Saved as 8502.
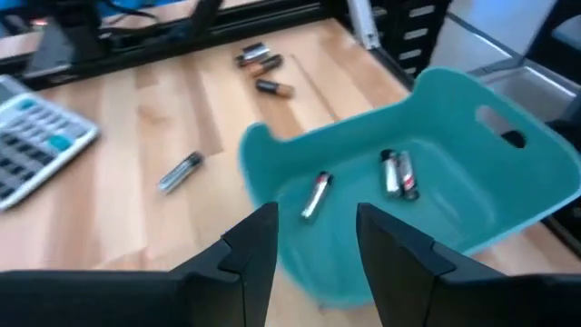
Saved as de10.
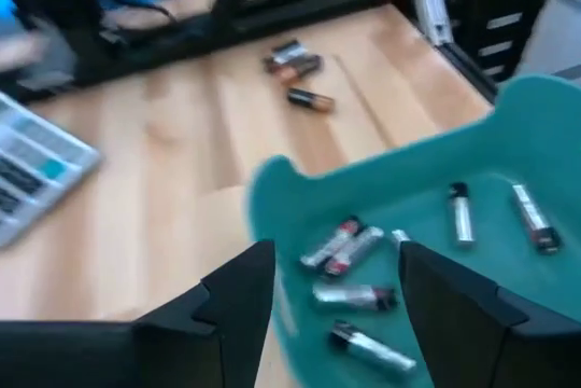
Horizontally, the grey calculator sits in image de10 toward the left.
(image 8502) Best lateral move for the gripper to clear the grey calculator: right.
